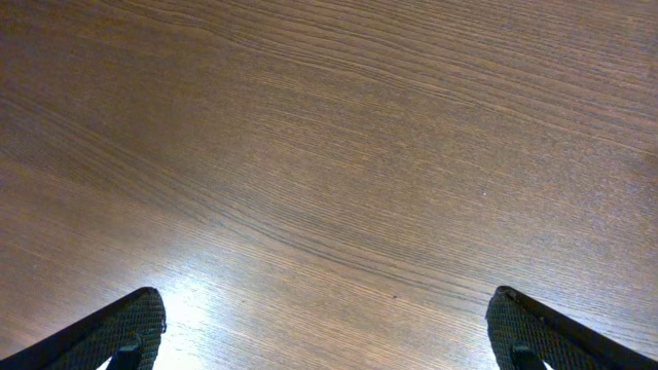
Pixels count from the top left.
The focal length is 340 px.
<question>Which is at less depth: the surface at column 165, row 73 or the surface at column 535, row 236?</question>
<answer>the surface at column 535, row 236</answer>
<question>Tell me the depth offset from the surface at column 575, row 19 to the surface at column 222, row 24. No need to be exact.</question>
<answer>2 inches</answer>
<question>Tell me the distance from the viewpoint to the surface at column 123, row 204. No need to be exact.</question>
<answer>14 inches</answer>
